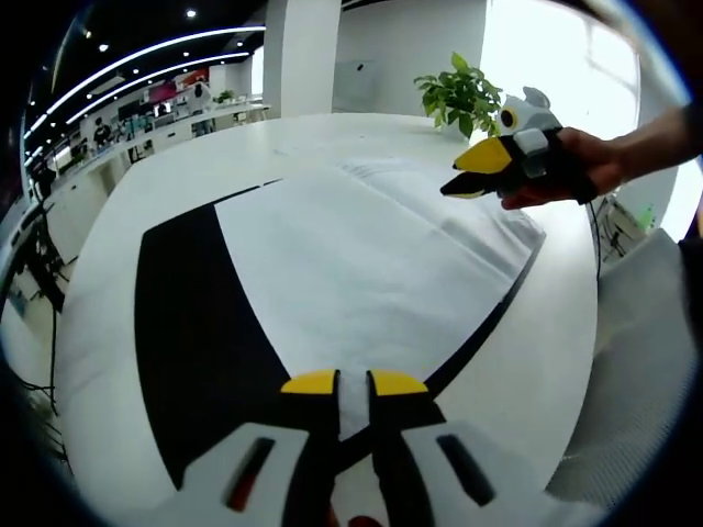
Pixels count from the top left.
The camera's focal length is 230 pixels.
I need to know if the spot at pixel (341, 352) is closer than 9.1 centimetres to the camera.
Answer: No
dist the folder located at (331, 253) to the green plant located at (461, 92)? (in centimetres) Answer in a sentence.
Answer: The direct distance between the folder located at (331, 253) and the green plant located at (461, 92) works out to 86.9 centimetres.
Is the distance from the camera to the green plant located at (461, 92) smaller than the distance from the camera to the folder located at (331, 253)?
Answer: No
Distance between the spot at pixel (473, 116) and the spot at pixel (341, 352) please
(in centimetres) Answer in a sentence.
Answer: The straight-line distance between the spot at pixel (473, 116) and the spot at pixel (341, 352) is 89.6 centimetres.
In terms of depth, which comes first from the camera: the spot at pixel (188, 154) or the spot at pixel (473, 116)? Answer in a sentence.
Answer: Of the spot at pixel (188, 154) and the spot at pixel (473, 116), nearest the camera position is the spot at pixel (188, 154).
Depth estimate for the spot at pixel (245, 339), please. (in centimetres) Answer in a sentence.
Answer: From where the picture was taken, the spot at pixel (245, 339) is about 13.4 centimetres away.
